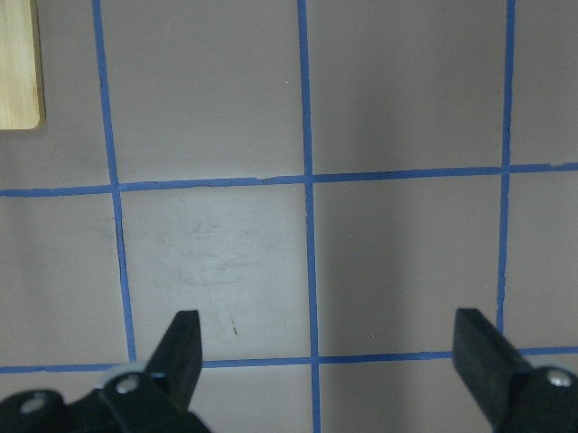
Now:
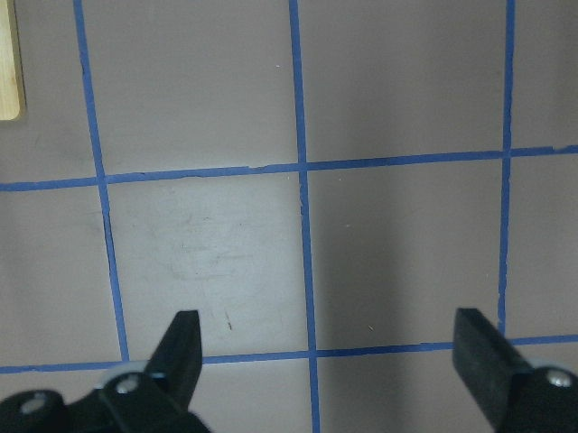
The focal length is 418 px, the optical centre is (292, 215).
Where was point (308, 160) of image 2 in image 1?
[314, 172]
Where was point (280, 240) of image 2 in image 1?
[285, 249]
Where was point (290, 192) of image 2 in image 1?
[296, 203]
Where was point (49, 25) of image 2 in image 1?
[70, 40]
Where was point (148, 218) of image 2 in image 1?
[159, 225]
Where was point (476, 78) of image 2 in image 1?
[476, 96]
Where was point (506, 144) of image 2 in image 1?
[505, 160]
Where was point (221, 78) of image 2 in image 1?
[232, 92]
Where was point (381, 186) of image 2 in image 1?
[384, 198]
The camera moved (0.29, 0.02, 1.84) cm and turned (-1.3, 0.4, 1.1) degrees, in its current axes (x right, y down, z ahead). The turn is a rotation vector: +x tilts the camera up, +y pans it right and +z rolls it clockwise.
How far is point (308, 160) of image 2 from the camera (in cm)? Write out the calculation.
In image 1: (314, 172)
Lens distortion: small
With the camera's turn undone = (314, 172) rotated by (1.3, -0.4, -1.1) degrees = (310, 162)
Disparity in x = 310 - 308 = 2 px, too small to triangulate
Depth ≈ 49.0 cm
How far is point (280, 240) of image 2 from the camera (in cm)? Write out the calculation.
In image 1: (285, 249)
Lens distortion: small
With the camera's turn undone = (285, 249) rotated by (1.3, -0.4, -1.1) degrees = (283, 240)
Disparity in x = 283 - 280 = 3 px, too small to triangulate
Depth ≈ 50.2 cm
